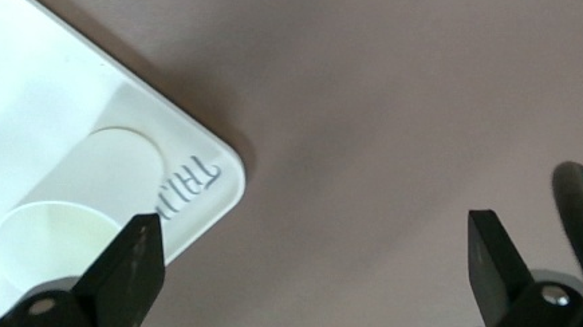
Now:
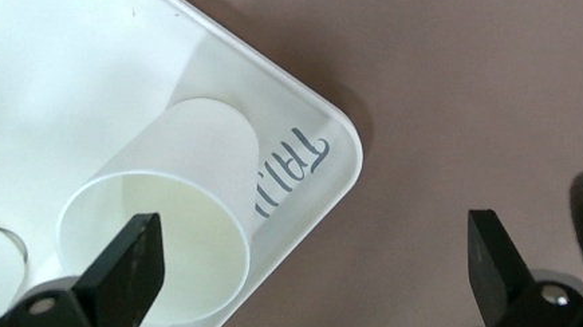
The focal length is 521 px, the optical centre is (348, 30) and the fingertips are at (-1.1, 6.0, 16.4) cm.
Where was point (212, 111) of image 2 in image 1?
[125, 143]
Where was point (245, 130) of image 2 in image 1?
[152, 157]
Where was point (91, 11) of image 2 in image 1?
[30, 55]
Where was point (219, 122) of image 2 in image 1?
[129, 152]
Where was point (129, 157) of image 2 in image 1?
[55, 184]
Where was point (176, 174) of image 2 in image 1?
[88, 204]
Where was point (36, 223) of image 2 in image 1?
out of view
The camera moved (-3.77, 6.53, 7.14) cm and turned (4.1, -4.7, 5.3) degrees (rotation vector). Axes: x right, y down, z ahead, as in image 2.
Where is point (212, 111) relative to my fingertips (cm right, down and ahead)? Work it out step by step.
Match in image 1: (125, 143)
Lens distortion: small
Corrected for the turn = (125, 143) rotated by (-4.1, 4.7, -5.3) degrees = (183, 197)
Shift in y = 197 - 111 = 86 px
Pixels from centre = 197 - 30 = 167 px
Depth = (focal length * move down - pixels from centre * move ahead) / shift = (521 * 6.53 - 167 * 7.14) / 86 = (3402.13 - 1192.38) / 86 = 2209.75 / 86 = 25.7 cm
Right of the camera = (x - centre x) * depth / focal length = (212 - 348) * 25.7 / 521 = -6.7 cm
Down from the camera = (y - centre y) * depth / focal length = (111 - 30) * 25.7 / 521 = 4.0 cm
From the fingertips = (right, down, depth) - fingertips = (-6.7, 4.0, 25.7) - (-1.1, 6.0, 16.4) = (-5.6, -2.0, 9.3) cm
Between the fingers? no
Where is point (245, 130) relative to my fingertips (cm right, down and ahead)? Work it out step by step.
Match in image 1: (152, 157)
Lens distortion: small
Corrected for the turn = (152, 157) rotated by (-4.1, 4.7, -5.3) degrees = (210, 209)
Shift in y = 209 - 130 = 79 px
Pixels from centre = 209 - 30 = 179 px
Depth = (focal length * move down - pixels from centre * move ahead) / shift = (521 * 6.53 - 179 * 7.14) / 79 = (3402.13 - 1278.06) / 79 = 2124.07 / 79 = 26.9 cm
Right of the camera = (x - centre x) * depth / focal length = (245 - 348) * 26.9 / 521 = -5.3 cm
Down from the camera = (y - centre y) * depth / focal length = (130 - 30) * 26.9 / 521 = 5.2 cm
From the fingertips = (right, down, depth) - fingertips = (-5.3, 5.2, 26.9) - (-1.1, 6.0, 16.4) = (-4.2, -0.8, 10.5) cm
Between the fingers? no
